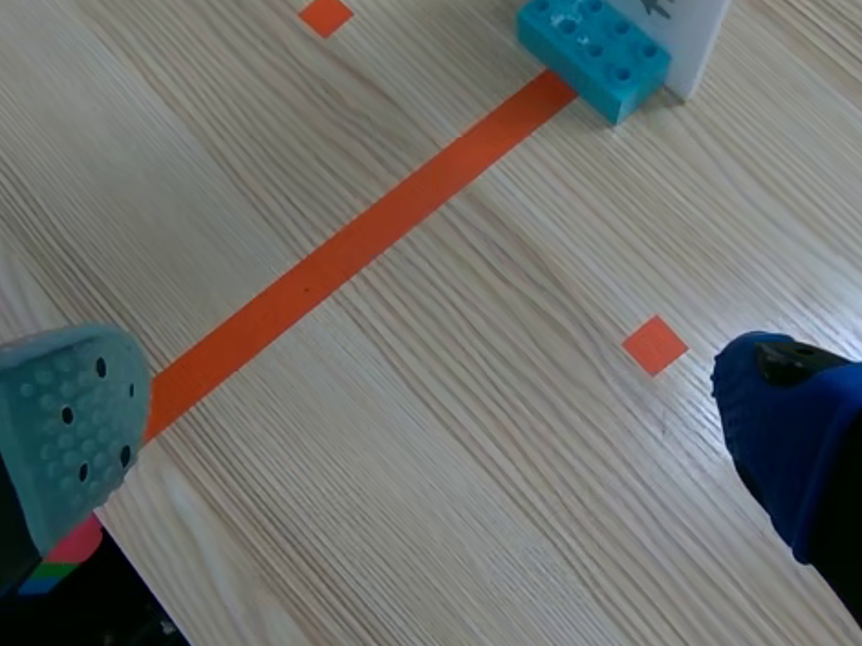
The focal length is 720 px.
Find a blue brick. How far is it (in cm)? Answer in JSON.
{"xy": [570, 30], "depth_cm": 31.2}
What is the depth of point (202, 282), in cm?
30.3
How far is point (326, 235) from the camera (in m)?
0.31
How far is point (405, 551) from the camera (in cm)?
27.4
